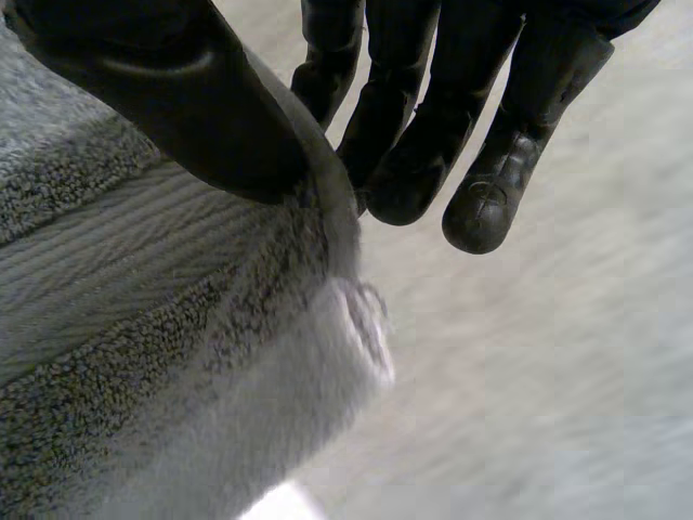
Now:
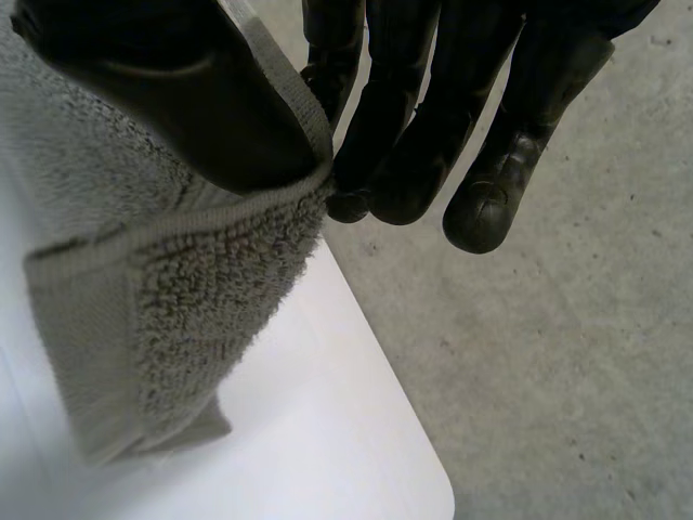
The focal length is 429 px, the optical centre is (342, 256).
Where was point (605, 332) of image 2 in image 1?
[457, 340]
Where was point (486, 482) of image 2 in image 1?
out of view
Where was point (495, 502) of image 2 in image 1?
out of view
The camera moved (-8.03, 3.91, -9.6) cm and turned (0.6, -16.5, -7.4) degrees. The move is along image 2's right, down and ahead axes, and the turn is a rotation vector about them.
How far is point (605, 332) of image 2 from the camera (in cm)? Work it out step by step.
In image 1: (457, 340)
Lens distortion: small
With the camera's turn undone = (457, 340) rotated by (-0.6, 16.5, 7.4) degrees = (590, 380)
Parallax in y = 380 - 332 = 48 px
Pixels from centre = 380 - 256 = 124 px
Depth = (focal length * move down - pixels from centre * move ahead) / parallax = (429 * 3.91 - 124 * (-9.6)) / 48 = (1677.39 - (-1190.4)) / 48 = 2867.79 / 48 = 59.7 cm
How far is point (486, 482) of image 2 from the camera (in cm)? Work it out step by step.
In image 1: out of view, so can't triangulate
Depth ~ 68.5 cm
